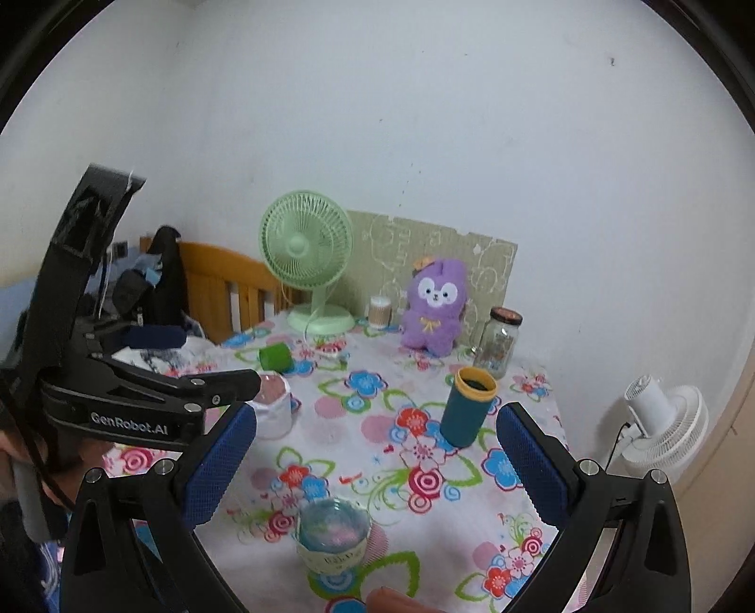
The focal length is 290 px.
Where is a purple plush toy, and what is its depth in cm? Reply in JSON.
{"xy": [436, 294], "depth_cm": 65.8}
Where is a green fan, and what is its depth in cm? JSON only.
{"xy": [305, 230], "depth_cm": 56.8}
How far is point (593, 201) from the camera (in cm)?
52.4
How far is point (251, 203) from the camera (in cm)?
83.3
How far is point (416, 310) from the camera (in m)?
0.676
